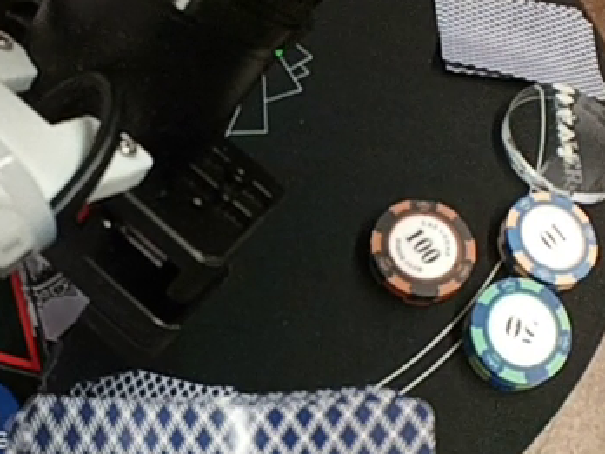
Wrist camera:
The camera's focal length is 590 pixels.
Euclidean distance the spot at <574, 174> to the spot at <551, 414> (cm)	10
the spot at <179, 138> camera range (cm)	13
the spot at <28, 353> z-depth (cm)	20
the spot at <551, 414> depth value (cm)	19
